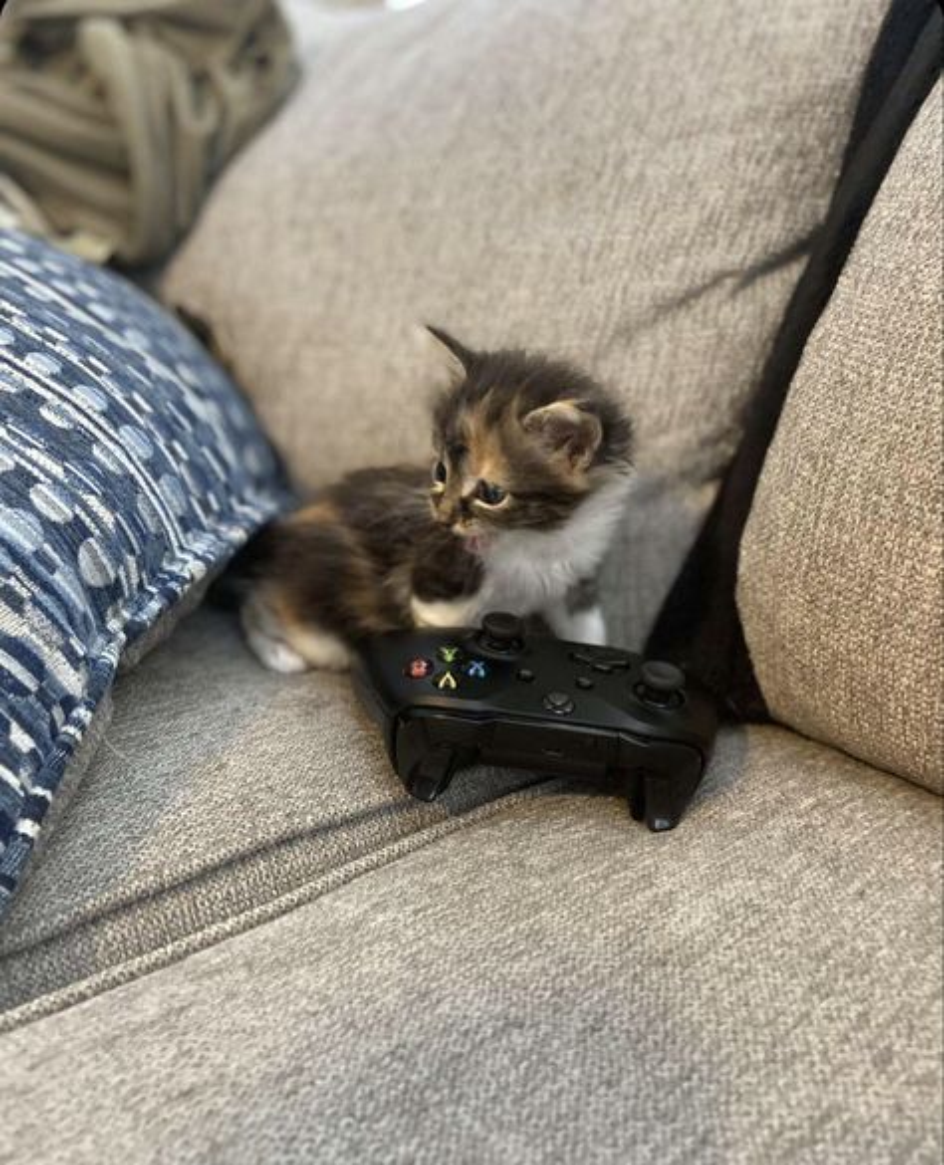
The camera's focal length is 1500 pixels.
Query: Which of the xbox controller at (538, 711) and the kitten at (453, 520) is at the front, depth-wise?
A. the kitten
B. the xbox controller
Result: B. the xbox controller
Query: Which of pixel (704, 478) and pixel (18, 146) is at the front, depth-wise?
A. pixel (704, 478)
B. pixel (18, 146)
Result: A. pixel (704, 478)
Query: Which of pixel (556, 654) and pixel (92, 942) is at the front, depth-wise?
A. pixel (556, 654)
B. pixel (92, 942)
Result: B. pixel (92, 942)
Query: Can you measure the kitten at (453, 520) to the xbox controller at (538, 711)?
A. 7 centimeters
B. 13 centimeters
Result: B. 13 centimeters
